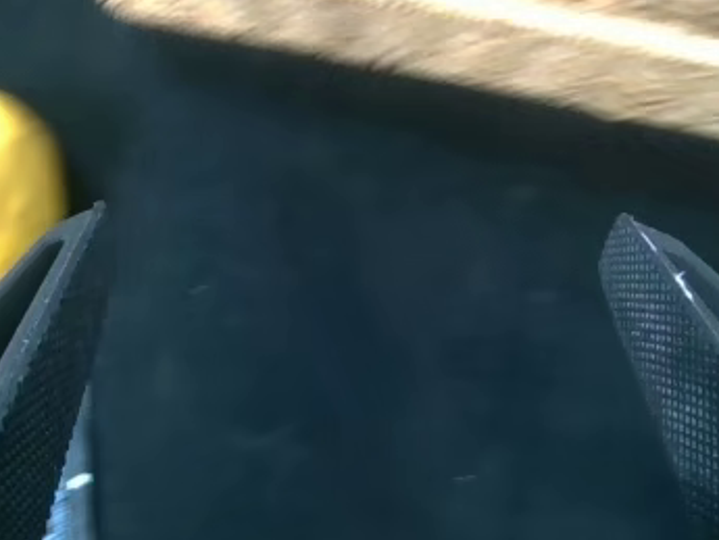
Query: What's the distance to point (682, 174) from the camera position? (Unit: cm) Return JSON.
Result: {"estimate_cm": 24.6}
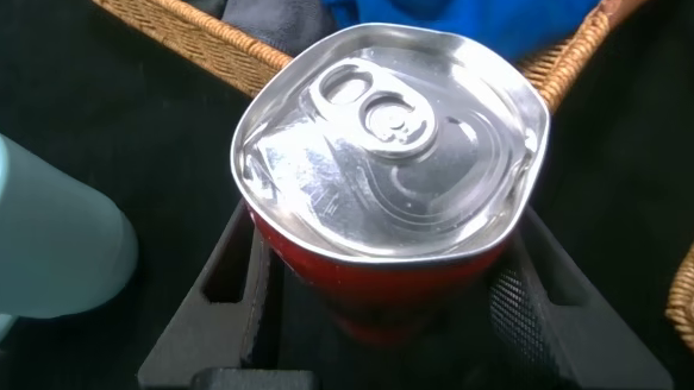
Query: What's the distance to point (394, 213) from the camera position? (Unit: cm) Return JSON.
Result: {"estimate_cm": 7.8}
